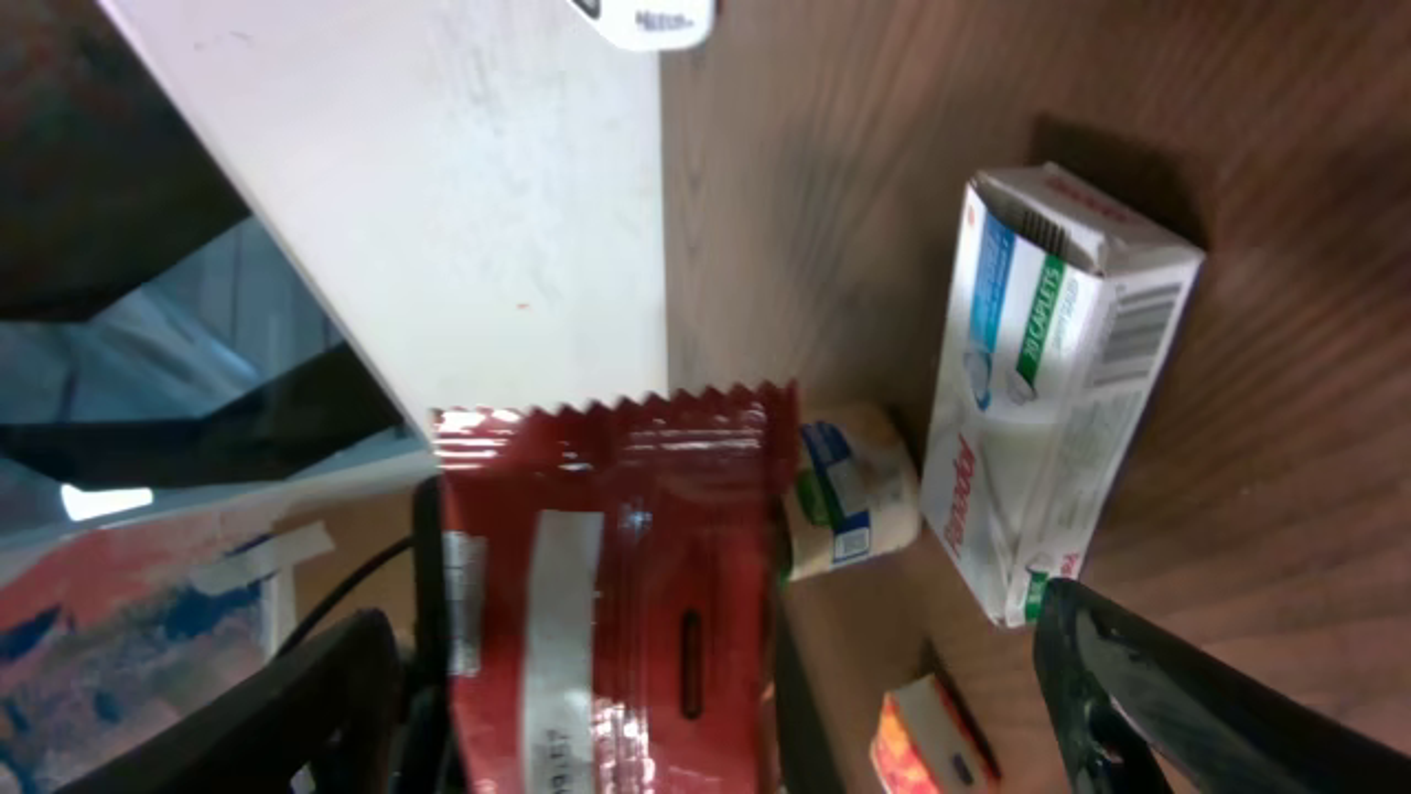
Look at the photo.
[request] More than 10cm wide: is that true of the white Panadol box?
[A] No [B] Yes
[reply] A
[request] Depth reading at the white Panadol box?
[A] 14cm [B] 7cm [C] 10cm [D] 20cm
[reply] A
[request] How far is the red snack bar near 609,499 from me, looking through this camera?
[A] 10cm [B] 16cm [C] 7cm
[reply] A
